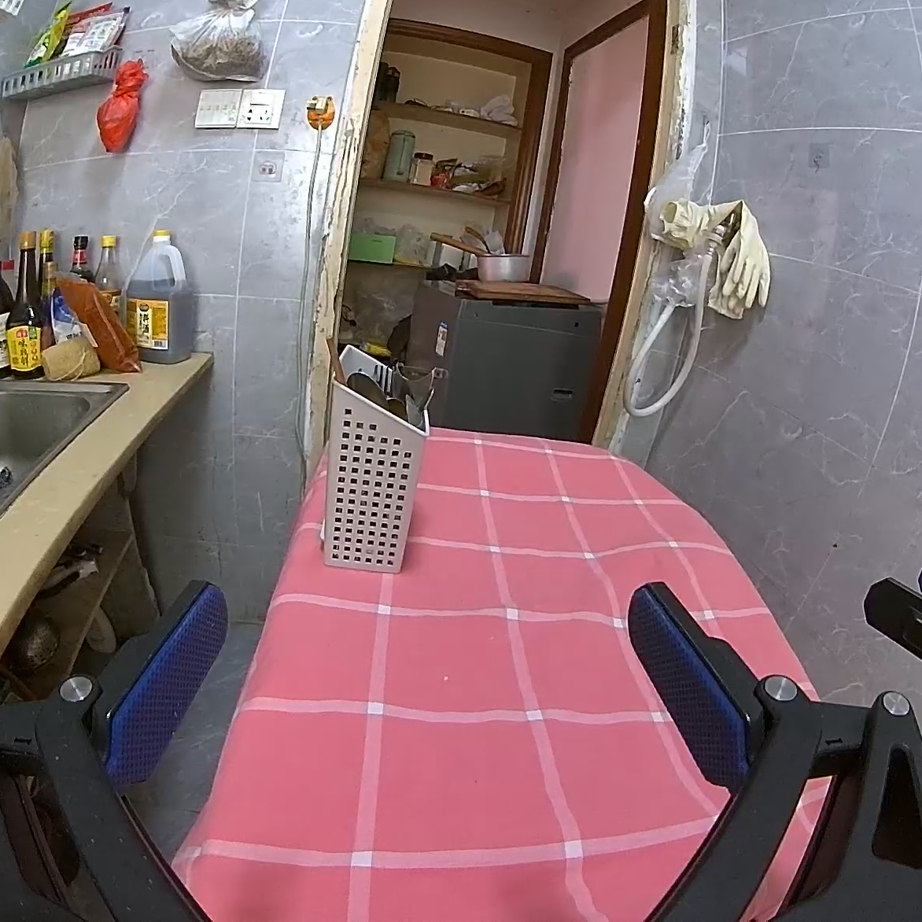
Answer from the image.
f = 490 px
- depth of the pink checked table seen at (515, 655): 13.2 in
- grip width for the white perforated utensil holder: 2.9 in
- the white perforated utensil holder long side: 7.4 in
